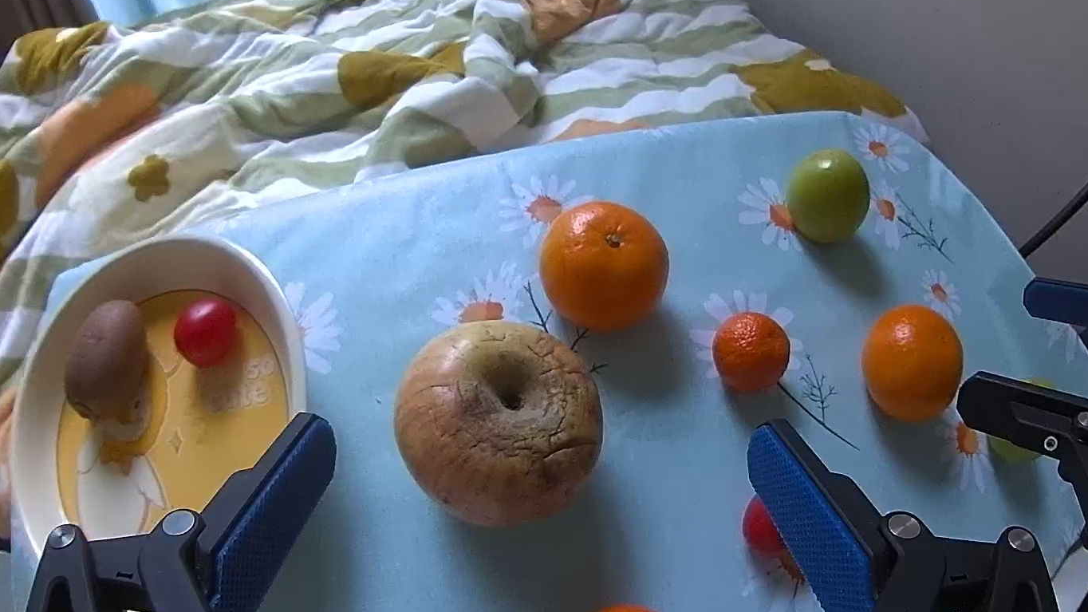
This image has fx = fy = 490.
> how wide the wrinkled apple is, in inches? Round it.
~3 inches.
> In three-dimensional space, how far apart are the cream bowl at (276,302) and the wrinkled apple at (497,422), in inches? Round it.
~5 inches.
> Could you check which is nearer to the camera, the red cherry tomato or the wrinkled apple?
The wrinkled apple.
